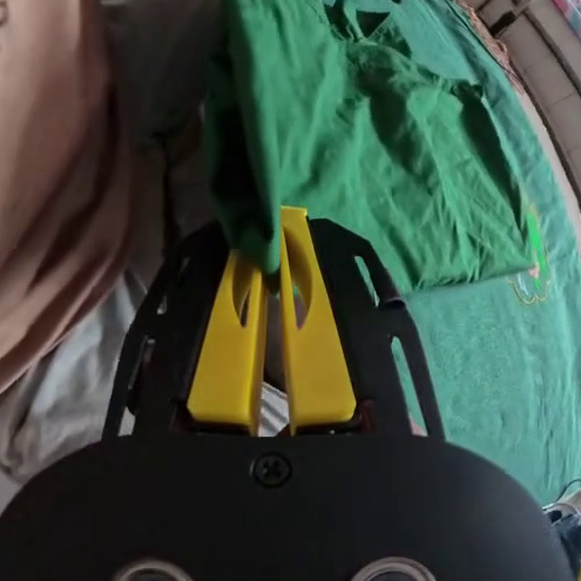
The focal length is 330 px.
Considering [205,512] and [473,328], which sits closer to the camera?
[205,512]

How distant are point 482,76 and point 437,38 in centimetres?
22.5

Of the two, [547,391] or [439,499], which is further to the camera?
[547,391]

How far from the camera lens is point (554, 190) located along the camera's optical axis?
2.903 feet

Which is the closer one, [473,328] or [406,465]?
[406,465]

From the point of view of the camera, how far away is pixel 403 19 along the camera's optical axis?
754 millimetres

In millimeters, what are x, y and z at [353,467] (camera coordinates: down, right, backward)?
(30, 11, -53)

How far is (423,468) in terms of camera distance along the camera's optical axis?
5.2 centimetres

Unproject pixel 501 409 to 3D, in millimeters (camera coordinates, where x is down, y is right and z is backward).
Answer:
(249, 407, -565)

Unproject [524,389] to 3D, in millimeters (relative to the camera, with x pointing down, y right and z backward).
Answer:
(236, 499, -612)

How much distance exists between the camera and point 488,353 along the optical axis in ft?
1.90

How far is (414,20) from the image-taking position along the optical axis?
2.609ft

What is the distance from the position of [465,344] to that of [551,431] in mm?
441

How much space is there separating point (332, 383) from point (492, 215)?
2.277 feet

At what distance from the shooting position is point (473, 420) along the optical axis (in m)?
0.53

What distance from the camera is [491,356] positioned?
0.58m

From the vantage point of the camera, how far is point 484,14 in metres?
1.50

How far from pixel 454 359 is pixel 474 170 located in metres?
0.39

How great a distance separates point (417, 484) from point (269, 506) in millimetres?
24

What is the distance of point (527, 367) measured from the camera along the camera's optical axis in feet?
2.07

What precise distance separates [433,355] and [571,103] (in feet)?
6.34
